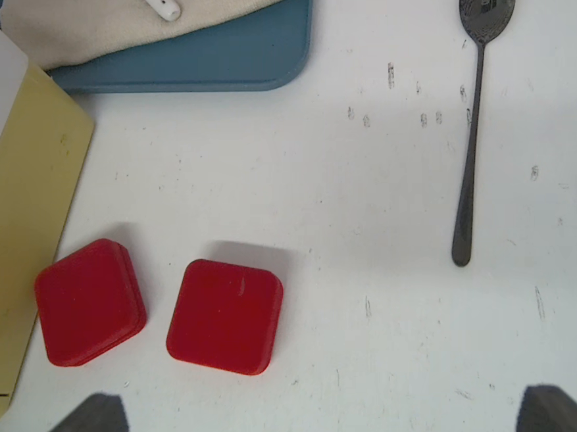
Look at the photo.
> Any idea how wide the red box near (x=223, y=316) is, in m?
0.063
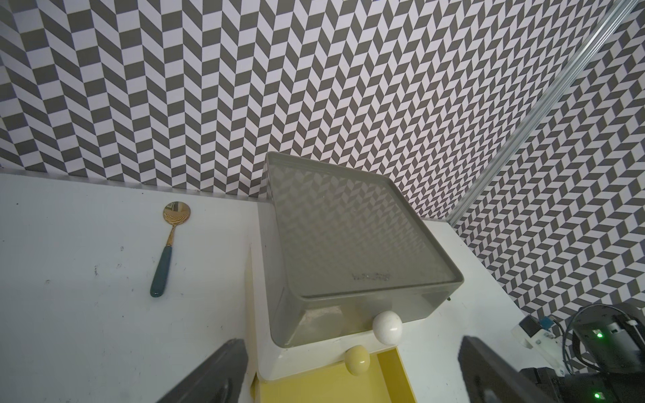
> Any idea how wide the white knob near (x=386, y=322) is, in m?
0.028
